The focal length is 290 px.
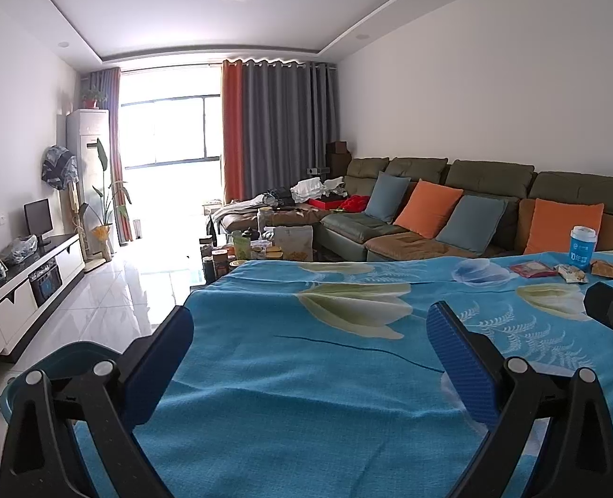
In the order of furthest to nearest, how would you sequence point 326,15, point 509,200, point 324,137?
point 324,137, point 326,15, point 509,200

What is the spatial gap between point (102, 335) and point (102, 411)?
1.827m

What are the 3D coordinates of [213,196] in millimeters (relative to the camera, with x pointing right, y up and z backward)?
(-1281, 711, -3796)

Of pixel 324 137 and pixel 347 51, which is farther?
pixel 324 137

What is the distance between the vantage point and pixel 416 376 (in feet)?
0.575

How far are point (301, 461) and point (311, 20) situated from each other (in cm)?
313.6

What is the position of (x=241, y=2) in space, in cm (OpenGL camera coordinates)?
(-56.1, 206.3, -174.9)

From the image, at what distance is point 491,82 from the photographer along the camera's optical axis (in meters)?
1.458

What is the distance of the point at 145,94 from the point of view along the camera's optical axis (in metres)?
2.961

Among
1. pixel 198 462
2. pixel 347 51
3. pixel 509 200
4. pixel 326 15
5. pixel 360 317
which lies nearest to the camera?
pixel 198 462

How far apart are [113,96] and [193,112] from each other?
1.127 metres

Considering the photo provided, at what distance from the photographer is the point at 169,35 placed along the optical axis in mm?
2199

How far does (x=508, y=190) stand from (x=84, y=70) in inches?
172.35

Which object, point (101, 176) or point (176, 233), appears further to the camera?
point (176, 233)

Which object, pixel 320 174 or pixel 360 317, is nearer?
pixel 360 317

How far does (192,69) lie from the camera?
302.9cm

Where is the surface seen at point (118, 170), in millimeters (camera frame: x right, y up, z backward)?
(-2234, 885, -2829)

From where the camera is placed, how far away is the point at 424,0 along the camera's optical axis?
1.506 m

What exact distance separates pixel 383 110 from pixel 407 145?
55.3 centimetres

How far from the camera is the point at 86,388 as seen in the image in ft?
0.165

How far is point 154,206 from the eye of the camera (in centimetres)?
349.9

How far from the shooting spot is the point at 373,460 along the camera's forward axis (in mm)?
128

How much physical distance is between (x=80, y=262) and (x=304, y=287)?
276.7cm
